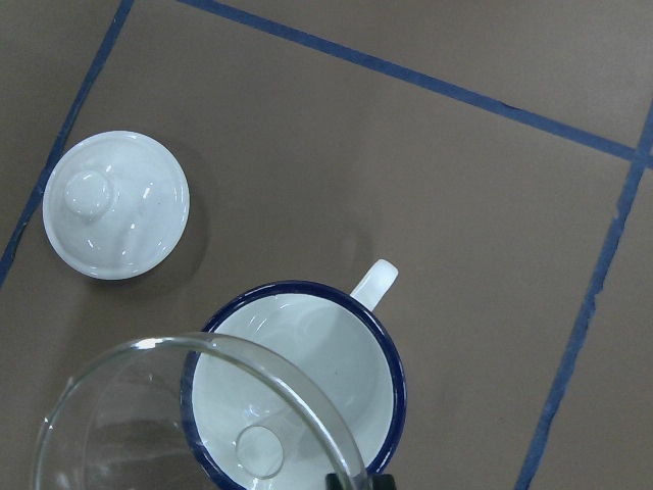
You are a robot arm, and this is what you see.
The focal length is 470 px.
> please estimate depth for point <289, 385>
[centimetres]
20.3 cm
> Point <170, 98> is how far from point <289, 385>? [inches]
10.0 in
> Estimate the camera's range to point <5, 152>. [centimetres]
36.5 cm
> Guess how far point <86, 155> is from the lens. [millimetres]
341 mm
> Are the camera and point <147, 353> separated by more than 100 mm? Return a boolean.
true
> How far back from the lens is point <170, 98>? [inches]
14.1 in
